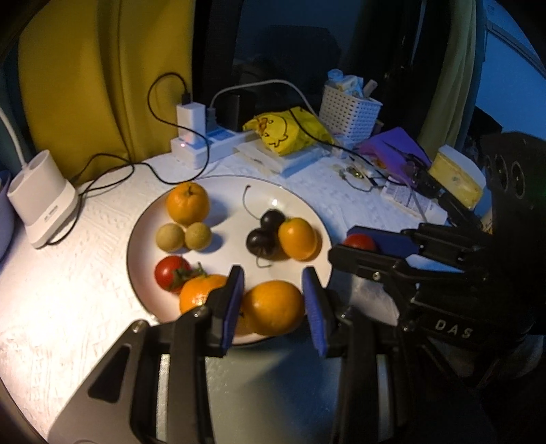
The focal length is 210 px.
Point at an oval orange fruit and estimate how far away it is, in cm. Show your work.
Pixel: (296, 238)
Edge pixels: (297, 217), (299, 261)
Size in the image = √((299 - 297)² + (261 - 217)²) = 44 px
Actual size ≈ 3.8 cm
Distance from the camera = focal length × actual size / size in the image = 210 × 3.8 / 44 = 18.1 cm
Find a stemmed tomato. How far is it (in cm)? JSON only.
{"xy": [170, 272], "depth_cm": 13.1}
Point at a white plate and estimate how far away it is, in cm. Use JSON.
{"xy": [143, 232], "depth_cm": 16.2}
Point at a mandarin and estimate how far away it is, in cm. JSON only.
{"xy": [199, 294], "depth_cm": 11.2}
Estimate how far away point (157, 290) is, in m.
0.137
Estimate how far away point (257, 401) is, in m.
0.103
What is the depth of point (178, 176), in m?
0.262
